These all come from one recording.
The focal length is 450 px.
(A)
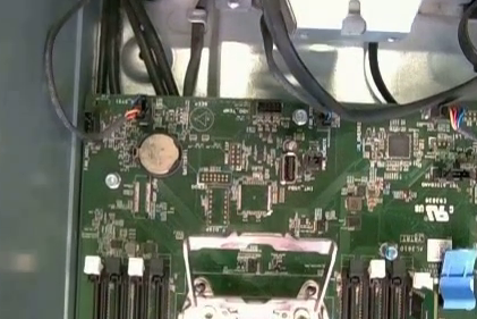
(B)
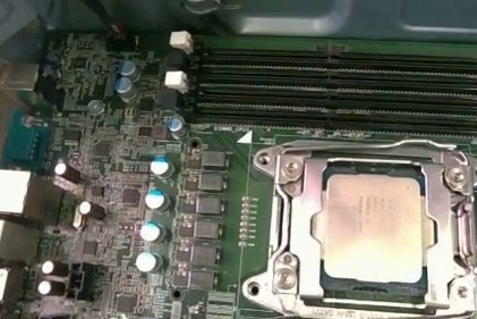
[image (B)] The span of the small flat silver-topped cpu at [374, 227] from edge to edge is 4cm.
